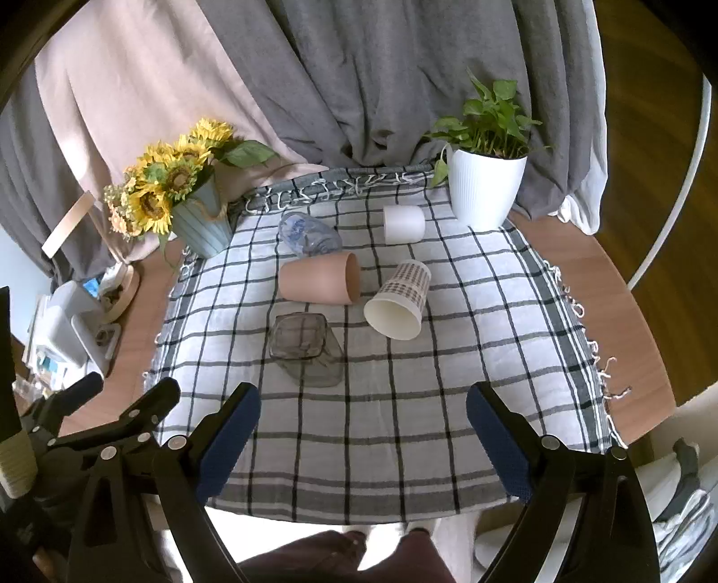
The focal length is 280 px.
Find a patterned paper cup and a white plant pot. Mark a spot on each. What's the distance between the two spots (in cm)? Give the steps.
Patterned paper cup: at (400, 297), depth ≈ 31.6 cm
White plant pot: at (486, 189), depth ≈ 38.1 cm
Gap across the image ≈ 23.5 cm
Depth gap = 38.1 - 31.6 = 6.5 cm
Distance = sqrt(gap across the image^2 + depth gap^2) = sqrt(23.5^2 + 6.5^2) = 24.4 cm
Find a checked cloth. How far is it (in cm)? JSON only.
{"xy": [402, 403], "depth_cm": 30.9}
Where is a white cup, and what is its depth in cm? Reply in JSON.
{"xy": [402, 224], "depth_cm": 41.7}
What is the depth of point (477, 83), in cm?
29.0
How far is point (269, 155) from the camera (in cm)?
45.8
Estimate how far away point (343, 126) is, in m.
0.47
